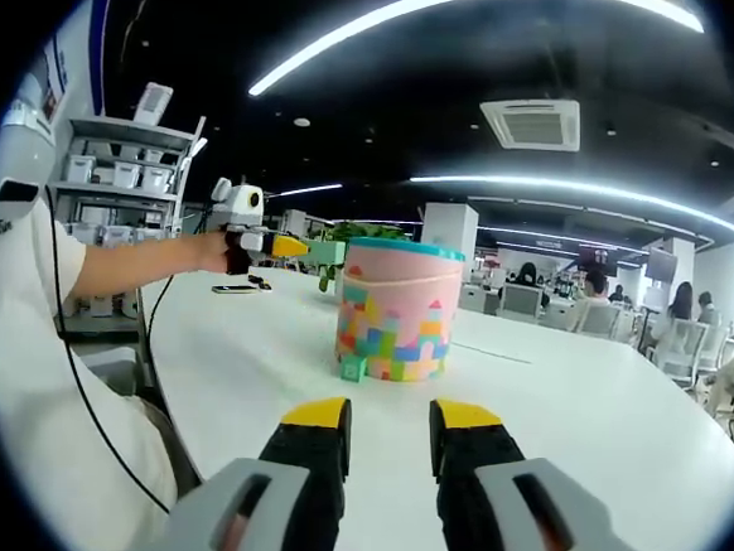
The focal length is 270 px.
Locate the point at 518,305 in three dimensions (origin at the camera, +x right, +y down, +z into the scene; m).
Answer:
(1.564, 0.308, 2.402)

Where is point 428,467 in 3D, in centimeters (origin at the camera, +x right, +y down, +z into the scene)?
(5.2, 16.8, 18.3)

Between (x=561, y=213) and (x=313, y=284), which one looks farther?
(x=561, y=213)

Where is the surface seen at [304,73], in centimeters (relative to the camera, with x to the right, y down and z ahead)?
(-68.0, -211.4, 212.4)

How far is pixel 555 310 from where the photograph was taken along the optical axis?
7.742ft

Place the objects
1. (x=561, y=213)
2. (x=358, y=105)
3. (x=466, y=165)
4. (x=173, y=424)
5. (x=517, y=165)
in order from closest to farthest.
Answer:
(x=173, y=424), (x=358, y=105), (x=517, y=165), (x=466, y=165), (x=561, y=213)

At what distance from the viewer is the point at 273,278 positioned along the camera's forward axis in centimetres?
138.4

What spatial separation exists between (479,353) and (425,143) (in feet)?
11.265

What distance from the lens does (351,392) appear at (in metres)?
0.318

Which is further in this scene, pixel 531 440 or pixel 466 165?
pixel 466 165

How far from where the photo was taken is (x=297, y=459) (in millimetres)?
66

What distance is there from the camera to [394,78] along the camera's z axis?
2.089 meters

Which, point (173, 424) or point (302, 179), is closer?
point (173, 424)

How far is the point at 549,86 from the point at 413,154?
7.828 feet

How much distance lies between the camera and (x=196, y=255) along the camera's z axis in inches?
13.96

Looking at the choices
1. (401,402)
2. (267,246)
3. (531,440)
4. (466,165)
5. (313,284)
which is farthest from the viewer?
(466,165)

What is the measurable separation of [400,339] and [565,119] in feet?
8.619

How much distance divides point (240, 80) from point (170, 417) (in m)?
3.366

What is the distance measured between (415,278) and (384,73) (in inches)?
102.67

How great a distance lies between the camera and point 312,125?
3.234 m

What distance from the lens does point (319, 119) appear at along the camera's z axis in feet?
10.010

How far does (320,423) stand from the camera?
8.8cm

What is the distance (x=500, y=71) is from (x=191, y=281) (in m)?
2.694
